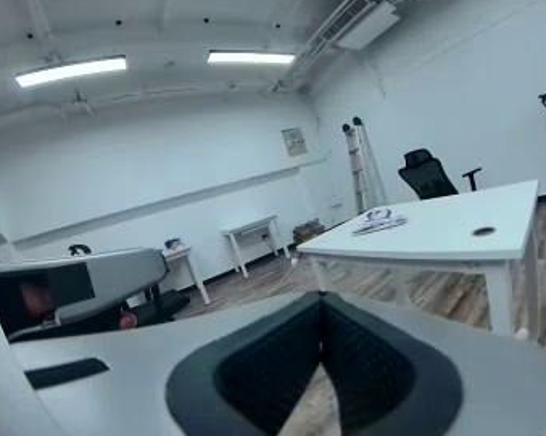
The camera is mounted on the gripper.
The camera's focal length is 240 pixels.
Prompt: Guess how far pixel column 284, row 267 is from the lens.
Response: It's 343 cm away.

Prompt: Ranking pixel column 466, row 45 and pixel column 290, row 95 by distance from the camera, which comes out farther?
Response: Farther: pixel column 290, row 95

Prompt: depth check: pixel column 451, row 309 vs pixel column 414, row 296, which is farther
Response: Pixel column 414, row 296, I'd say.

Prompt: Depth of pixel column 490, row 155 from the viewer?
Response: Pixel column 490, row 155 sits about 202 cm away.

